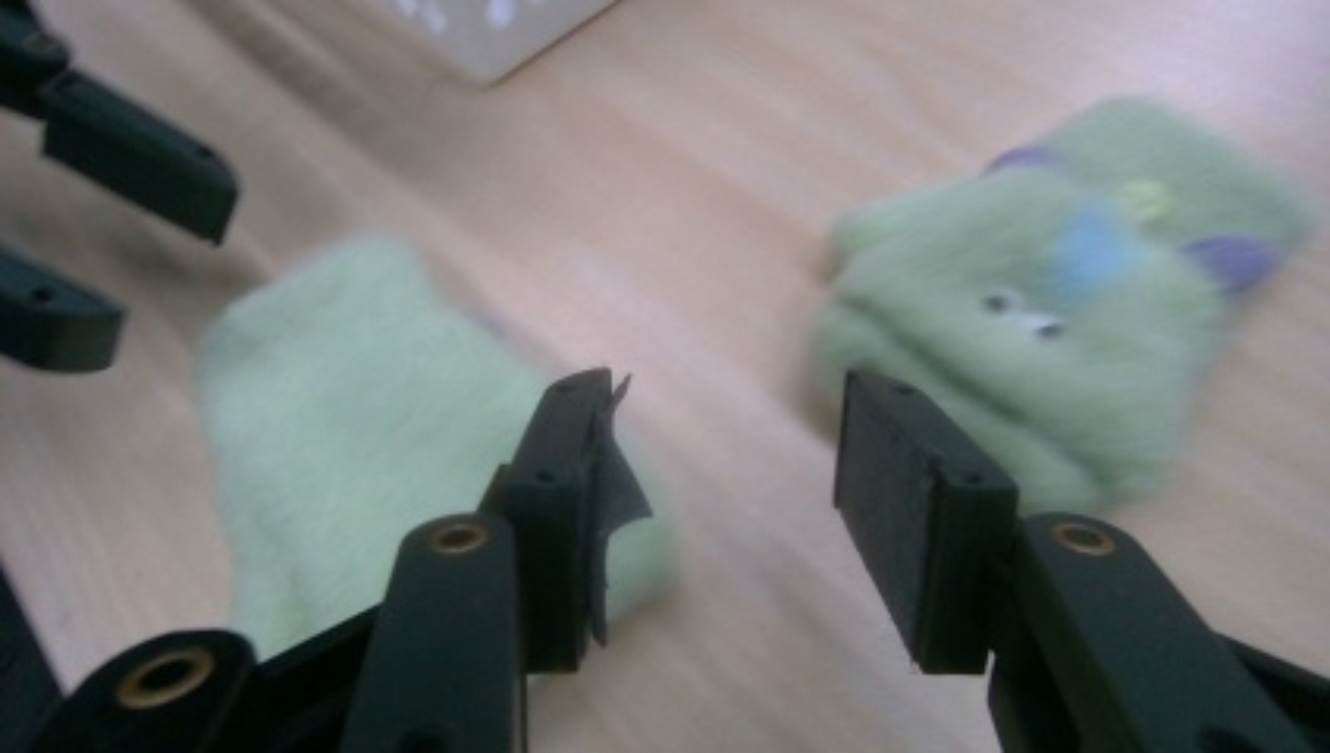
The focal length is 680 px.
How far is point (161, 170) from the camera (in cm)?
15.8
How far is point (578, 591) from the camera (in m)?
0.07
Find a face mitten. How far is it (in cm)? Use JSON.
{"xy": [1039, 283], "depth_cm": 13.8}
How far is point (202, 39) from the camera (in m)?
0.24
